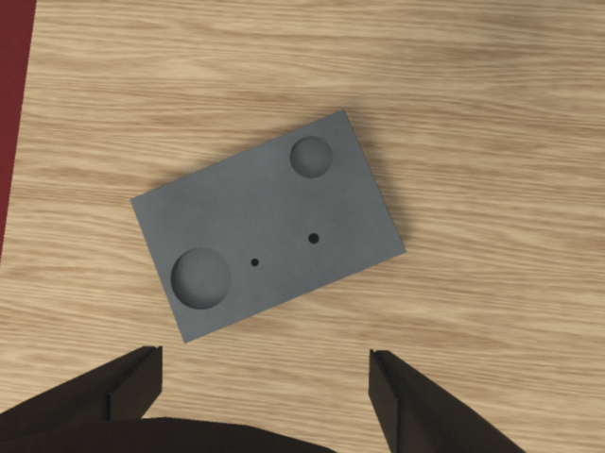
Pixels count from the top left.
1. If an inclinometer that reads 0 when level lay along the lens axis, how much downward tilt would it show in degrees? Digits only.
86
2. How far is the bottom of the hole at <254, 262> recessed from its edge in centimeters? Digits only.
0.9
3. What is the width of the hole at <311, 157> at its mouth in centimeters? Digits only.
2.7
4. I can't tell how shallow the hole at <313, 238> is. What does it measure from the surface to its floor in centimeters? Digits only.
1.2
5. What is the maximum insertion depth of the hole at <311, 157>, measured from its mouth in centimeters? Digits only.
0.7
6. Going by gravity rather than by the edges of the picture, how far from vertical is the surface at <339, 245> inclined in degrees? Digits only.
90
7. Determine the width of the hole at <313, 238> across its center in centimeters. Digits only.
0.7
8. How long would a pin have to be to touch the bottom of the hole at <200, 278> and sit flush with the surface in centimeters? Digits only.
0.6
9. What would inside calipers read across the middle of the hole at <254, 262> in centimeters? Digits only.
0.5
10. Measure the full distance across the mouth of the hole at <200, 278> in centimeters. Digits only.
3.8
